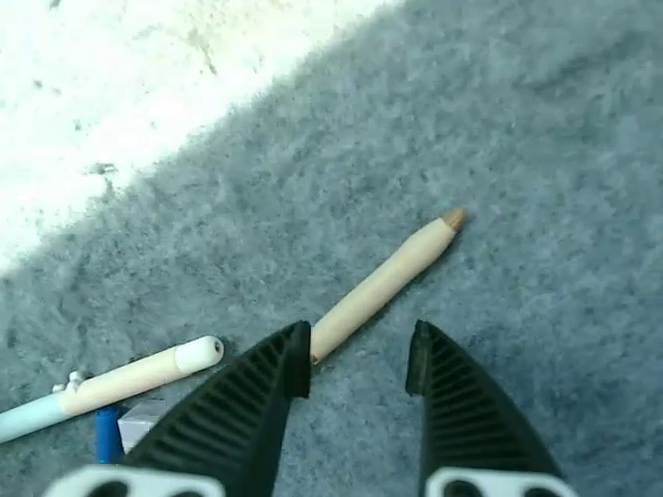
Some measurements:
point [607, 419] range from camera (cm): 16.0
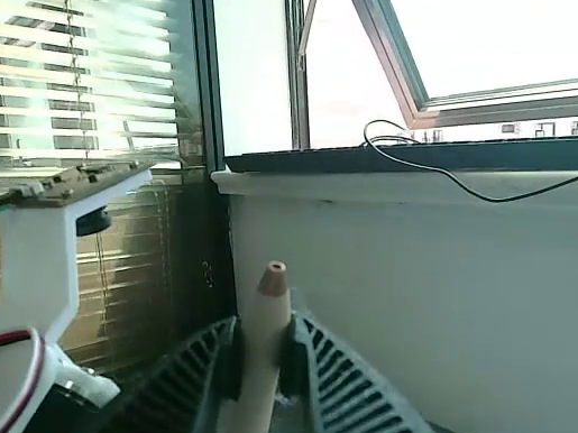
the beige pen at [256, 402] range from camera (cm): 12.3
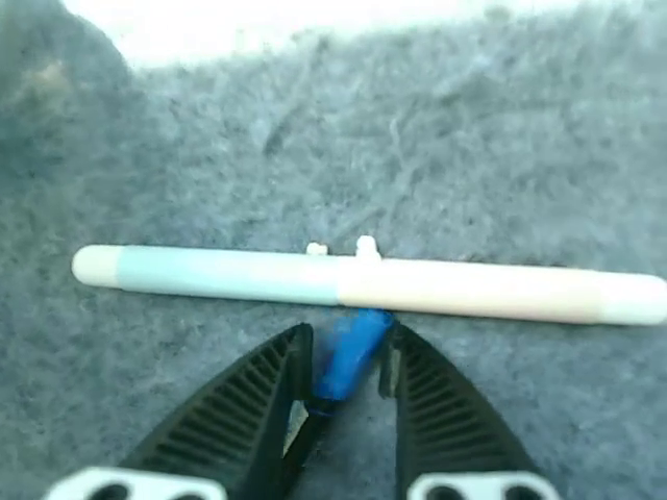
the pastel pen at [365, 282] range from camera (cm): 11.1
